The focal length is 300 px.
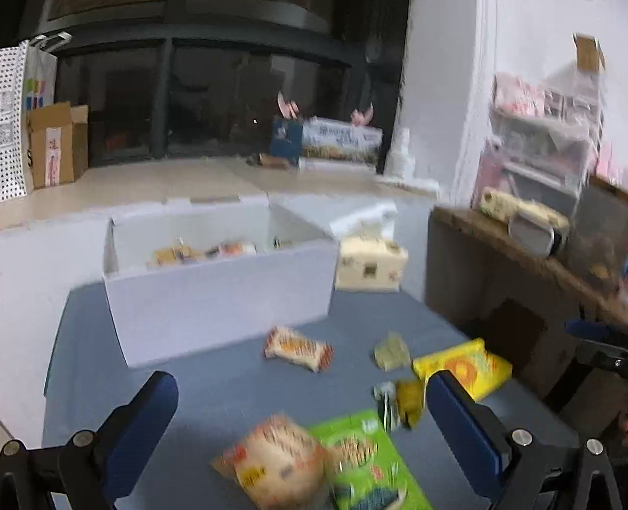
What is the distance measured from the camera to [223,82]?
0.888 m

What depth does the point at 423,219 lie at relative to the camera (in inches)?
30.76

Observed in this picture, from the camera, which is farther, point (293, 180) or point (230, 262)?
point (293, 180)

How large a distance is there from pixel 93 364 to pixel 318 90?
1.146 meters

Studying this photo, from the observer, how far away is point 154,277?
0.871 feet

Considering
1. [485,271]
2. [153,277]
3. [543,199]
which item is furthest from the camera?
[485,271]

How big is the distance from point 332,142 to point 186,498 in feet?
3.037

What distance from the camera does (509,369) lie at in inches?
13.02

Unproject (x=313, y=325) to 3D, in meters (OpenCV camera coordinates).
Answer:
(0.000, 0.099, 0.415)

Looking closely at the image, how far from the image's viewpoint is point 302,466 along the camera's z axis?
0.632 feet

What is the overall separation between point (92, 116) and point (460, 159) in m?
1.136

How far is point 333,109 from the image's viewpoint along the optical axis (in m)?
1.130

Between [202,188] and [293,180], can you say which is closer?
[202,188]

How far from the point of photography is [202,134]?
937mm

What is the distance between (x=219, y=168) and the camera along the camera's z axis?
30.10 inches

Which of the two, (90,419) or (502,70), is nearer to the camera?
(90,419)

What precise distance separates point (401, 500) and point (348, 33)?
134.9cm

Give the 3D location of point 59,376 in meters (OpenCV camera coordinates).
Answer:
(-0.301, 0.133, 0.239)

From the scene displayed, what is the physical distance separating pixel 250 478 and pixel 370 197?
0.593 meters

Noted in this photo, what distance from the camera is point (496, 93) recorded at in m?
0.701

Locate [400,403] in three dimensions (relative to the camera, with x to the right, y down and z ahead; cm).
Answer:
(8.8, 14.7, 26.9)

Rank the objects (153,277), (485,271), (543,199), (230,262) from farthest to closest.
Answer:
(485,271) > (543,199) > (230,262) > (153,277)

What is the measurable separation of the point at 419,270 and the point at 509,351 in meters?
0.755
